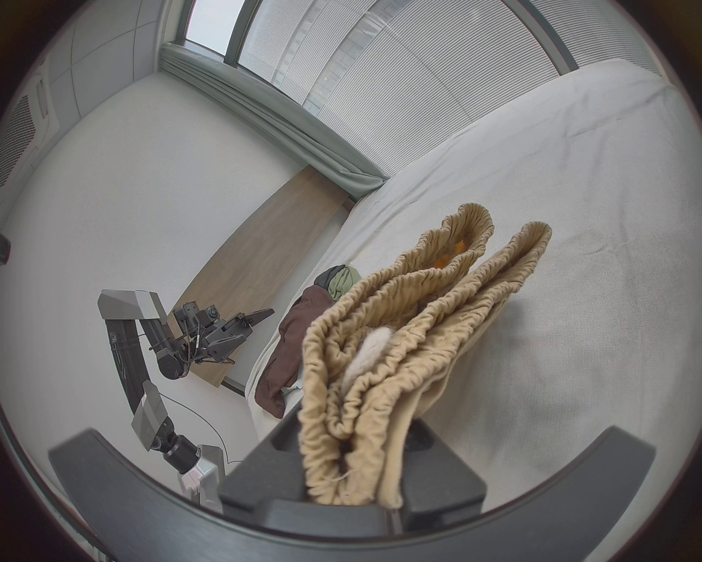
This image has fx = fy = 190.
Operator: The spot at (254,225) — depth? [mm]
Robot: The depth is 986 mm.
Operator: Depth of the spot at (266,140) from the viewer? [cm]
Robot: The spot at (266,140) sits about 115.2 cm away.
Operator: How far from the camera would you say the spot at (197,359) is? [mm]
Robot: About 307 mm from the camera.
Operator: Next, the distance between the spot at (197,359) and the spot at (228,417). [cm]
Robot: Just about 72.2 cm.
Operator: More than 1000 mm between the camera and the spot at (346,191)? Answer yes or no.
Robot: Yes
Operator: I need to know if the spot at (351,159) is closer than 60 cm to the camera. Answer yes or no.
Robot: No
